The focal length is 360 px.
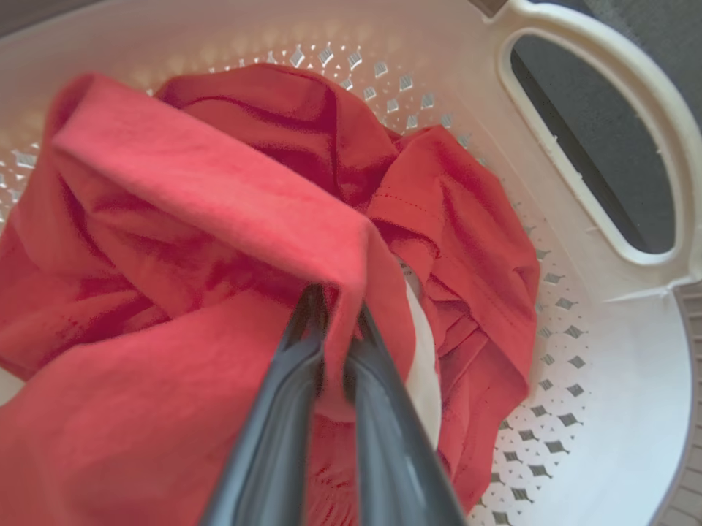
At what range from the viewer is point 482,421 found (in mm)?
171

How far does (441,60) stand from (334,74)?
4.8 centimetres

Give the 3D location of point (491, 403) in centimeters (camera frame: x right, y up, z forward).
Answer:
(6.7, -6.8, 17.4)

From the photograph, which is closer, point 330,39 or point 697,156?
point 697,156

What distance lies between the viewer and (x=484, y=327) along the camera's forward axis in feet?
0.560

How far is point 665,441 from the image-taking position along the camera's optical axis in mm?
122

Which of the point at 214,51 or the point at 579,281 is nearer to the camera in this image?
the point at 214,51

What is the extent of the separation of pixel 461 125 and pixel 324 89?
64 millimetres

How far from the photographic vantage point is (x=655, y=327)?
13.2 centimetres

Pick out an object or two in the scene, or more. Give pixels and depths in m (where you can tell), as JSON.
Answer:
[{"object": "basket", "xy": [608, 410], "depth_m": 0.143}, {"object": "red clothing", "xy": [205, 196]}]

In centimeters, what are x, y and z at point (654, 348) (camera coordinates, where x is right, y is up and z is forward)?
(11.3, -3.2, 13.3)

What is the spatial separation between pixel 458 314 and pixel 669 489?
94mm

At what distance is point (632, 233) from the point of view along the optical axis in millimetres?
251

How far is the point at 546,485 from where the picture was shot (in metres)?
0.142

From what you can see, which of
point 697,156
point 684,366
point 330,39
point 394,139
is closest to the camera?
point 697,156

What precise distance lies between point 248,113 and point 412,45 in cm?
7.5

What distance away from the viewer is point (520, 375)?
17.3 centimetres

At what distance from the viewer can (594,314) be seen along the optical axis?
15.1 centimetres
